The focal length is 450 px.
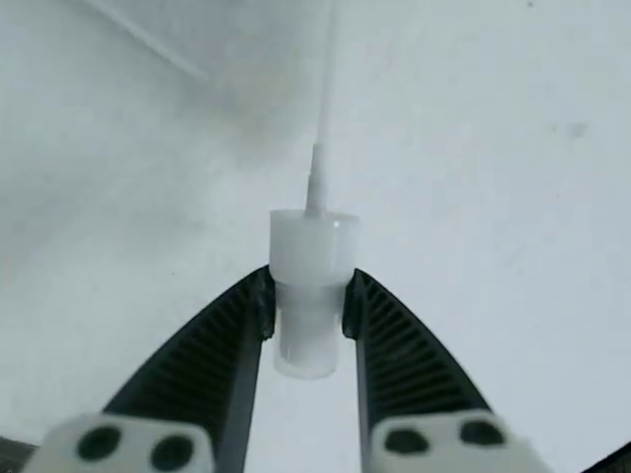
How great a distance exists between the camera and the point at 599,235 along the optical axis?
0.745 ft

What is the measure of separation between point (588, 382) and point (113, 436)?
31.1cm

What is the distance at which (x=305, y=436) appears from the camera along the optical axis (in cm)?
25.0

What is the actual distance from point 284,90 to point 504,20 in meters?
0.08

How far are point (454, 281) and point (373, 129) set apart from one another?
9.1cm

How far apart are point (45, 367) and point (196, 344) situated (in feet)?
0.41

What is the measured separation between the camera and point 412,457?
0.239ft

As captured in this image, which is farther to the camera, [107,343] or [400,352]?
[107,343]

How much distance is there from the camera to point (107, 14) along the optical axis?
0.13m

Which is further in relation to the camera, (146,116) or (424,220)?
(424,220)

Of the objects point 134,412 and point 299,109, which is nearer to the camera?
point 134,412

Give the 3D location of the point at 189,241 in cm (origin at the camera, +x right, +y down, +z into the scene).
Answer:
(-4.8, 0.2, 17.6)

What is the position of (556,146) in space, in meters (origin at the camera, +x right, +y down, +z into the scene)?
(0.103, -0.039, 0.193)

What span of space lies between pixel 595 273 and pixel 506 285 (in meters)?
0.06

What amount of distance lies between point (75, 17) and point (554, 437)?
14.53 inches

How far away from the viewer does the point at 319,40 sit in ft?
0.49

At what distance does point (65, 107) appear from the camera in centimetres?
14.3

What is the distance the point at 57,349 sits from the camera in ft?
0.61

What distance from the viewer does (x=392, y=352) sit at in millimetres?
100

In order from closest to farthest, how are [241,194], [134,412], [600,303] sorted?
[134,412], [241,194], [600,303]

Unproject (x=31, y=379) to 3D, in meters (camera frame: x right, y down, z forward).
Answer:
(-0.116, 0.059, 0.189)

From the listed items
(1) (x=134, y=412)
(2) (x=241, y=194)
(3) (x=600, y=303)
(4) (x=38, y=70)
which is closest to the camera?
(1) (x=134, y=412)

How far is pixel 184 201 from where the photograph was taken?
16.7cm
